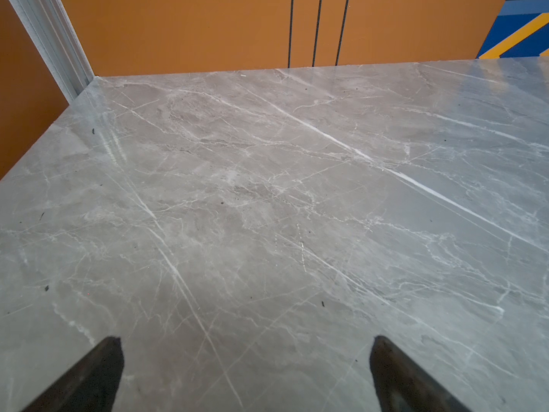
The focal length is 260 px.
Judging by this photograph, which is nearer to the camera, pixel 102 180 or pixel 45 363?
pixel 45 363

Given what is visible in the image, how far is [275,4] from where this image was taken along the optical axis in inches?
13.83

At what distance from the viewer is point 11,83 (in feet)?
0.943

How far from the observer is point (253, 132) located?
300 mm

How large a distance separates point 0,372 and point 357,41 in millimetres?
499

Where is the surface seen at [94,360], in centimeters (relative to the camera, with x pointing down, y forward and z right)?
(4.3, 7.1, -5.4)

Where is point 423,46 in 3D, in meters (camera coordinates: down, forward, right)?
(-0.219, 0.403, 0.215)

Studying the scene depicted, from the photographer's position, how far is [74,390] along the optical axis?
61 mm

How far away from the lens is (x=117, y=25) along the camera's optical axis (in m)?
0.351

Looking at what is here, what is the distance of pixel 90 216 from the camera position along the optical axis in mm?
217

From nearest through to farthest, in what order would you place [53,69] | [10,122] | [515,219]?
[515,219]
[10,122]
[53,69]

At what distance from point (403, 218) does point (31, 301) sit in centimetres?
29.0

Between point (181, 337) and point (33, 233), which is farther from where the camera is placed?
point (33, 233)

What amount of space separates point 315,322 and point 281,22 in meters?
0.370

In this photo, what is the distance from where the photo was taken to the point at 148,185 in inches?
9.57

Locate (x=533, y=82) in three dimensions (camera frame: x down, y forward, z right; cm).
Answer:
(-14.9, 37.2, 33.0)

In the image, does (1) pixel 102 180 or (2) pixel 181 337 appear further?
(1) pixel 102 180

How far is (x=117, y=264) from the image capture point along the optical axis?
18.9 cm

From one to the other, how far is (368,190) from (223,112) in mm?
199

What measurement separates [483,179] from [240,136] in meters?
0.238

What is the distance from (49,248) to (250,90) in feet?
0.963

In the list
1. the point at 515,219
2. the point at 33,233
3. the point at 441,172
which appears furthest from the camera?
the point at 441,172

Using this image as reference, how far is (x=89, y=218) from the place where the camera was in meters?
0.216
